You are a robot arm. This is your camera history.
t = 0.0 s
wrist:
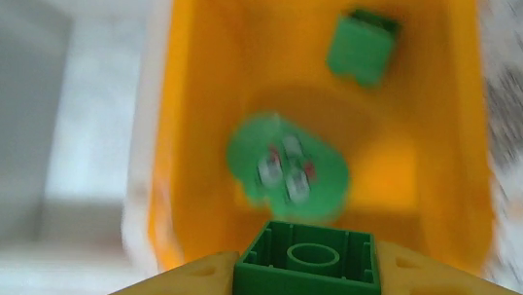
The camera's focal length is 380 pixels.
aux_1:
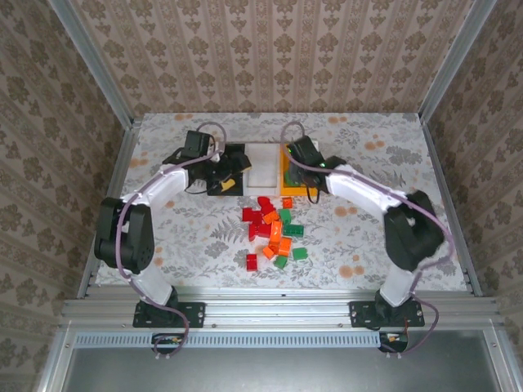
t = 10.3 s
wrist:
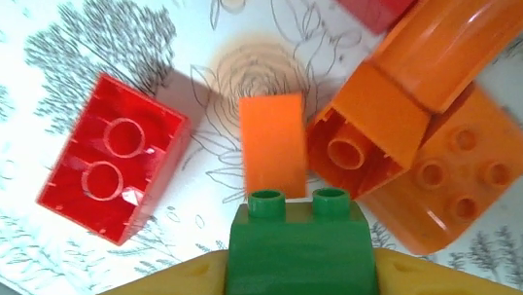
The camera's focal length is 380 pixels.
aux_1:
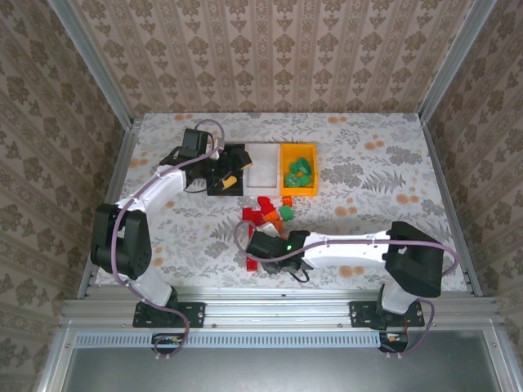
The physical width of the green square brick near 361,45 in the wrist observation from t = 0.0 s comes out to 3.1 cm.
